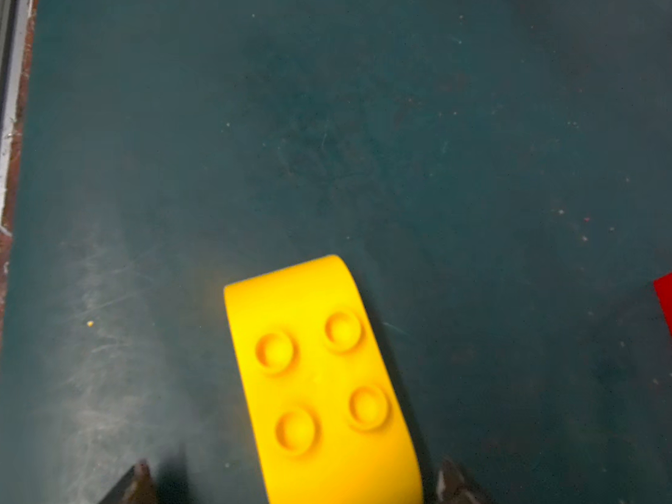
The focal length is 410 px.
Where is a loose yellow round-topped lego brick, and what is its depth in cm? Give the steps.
Position in the image: (317, 404)
Opposite edges: (252, 427), (391, 385)
Span in pixels = sqrt((391 - 252)^2 + (427 - 385)^2) = 145 px
True span: about 3.2 cm
Distance = focal length * true span / span in pixels = 410 * 3.2 / 145 = 9.0 cm
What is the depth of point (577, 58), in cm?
16.3
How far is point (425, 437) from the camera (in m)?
0.108
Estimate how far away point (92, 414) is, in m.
0.108
